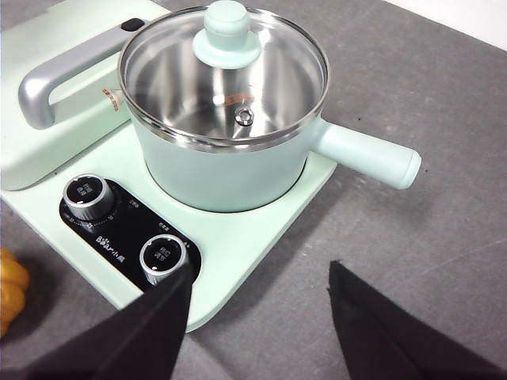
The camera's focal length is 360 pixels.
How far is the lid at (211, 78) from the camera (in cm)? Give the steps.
Real size: about 15.1 cm
Edge pixels: (120, 78), (327, 78)
Size in pixels = 327 - 120 = 207 px
Depth = focal length * real size / size in pixels = 360 * 15.1 / 207 = 26.3 cm
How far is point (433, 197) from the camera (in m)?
0.40
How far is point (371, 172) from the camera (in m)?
0.28
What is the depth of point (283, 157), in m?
0.26
